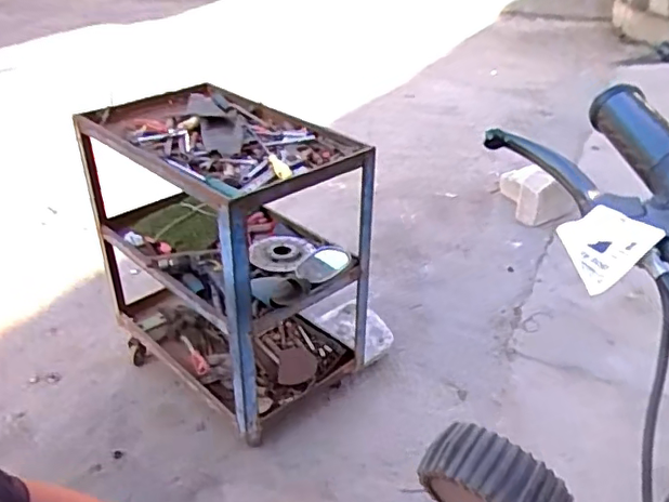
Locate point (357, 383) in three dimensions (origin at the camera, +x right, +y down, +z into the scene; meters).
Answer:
(0.066, 0.376, 1.731)

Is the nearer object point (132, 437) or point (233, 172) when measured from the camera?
point (233, 172)

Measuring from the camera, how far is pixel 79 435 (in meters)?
1.706

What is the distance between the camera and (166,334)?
178.2 cm

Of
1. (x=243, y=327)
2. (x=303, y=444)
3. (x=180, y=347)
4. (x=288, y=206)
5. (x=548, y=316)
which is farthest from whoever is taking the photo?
(x=288, y=206)

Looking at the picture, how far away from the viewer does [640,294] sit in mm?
1795

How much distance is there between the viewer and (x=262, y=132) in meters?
1.505

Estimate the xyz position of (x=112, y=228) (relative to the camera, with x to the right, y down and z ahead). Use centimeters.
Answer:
(-61.2, -6.1, 167.7)

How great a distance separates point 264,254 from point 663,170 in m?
1.247

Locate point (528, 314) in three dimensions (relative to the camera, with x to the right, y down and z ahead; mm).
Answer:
(609, 199, 1912)

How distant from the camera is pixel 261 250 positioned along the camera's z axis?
1.568 metres

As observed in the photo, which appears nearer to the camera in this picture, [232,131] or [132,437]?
[232,131]

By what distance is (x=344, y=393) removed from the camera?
170.5cm

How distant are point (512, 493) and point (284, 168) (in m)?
1.040

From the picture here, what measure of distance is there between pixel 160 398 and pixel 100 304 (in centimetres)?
32.0

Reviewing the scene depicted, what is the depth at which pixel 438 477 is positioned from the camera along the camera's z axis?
30.3 centimetres

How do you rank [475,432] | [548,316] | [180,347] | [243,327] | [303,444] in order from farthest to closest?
1. [548,316]
2. [180,347]
3. [303,444]
4. [243,327]
5. [475,432]

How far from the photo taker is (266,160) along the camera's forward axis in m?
1.325

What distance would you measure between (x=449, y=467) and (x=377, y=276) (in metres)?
1.894

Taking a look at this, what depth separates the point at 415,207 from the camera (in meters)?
2.950

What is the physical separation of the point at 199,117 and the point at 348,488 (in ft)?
3.140

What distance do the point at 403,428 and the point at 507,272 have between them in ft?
2.747
